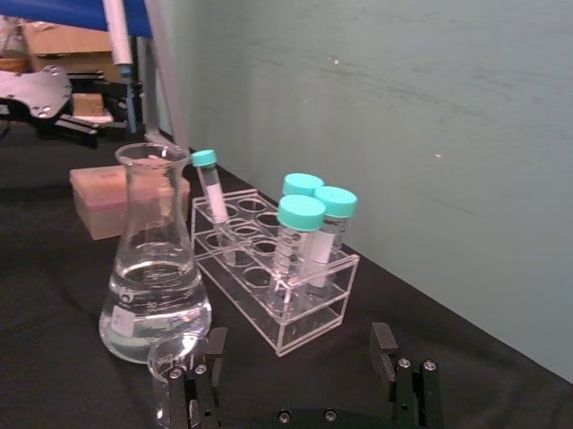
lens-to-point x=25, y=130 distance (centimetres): 66
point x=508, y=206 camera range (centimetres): 63
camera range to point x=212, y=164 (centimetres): 33
